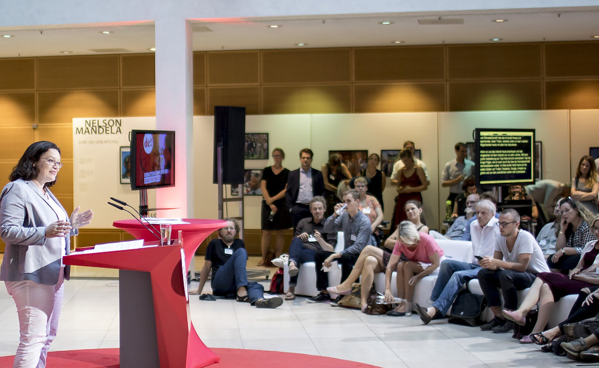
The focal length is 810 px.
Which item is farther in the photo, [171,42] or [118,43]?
[118,43]

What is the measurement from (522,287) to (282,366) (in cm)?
246

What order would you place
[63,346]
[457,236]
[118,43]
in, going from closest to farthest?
1. [63,346]
2. [457,236]
3. [118,43]

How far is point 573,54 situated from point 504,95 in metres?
1.25

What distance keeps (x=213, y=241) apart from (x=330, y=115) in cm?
433

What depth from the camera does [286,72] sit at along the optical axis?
537 inches

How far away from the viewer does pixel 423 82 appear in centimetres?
1366

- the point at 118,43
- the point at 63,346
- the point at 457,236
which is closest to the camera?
the point at 63,346

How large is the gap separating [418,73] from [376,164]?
73.2 inches

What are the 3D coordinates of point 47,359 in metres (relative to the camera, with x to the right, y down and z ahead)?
(-2.00, 1.39, 6.26)

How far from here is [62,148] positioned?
1371 cm

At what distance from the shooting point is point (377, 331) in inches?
300

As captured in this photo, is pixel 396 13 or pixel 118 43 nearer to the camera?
pixel 396 13

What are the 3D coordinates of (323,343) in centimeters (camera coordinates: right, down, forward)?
(19, 135, 697)

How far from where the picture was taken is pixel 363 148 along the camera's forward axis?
13.3m

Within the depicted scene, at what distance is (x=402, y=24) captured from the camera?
1138cm

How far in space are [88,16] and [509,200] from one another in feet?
19.1

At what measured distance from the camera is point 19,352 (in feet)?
14.5

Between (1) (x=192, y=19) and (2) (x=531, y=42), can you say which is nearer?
(1) (x=192, y=19)

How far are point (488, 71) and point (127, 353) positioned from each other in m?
10.4

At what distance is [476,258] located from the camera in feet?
26.7

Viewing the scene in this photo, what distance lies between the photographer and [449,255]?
8.93 meters

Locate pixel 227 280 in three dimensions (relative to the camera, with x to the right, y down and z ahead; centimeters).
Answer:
(-83, 112, 933)
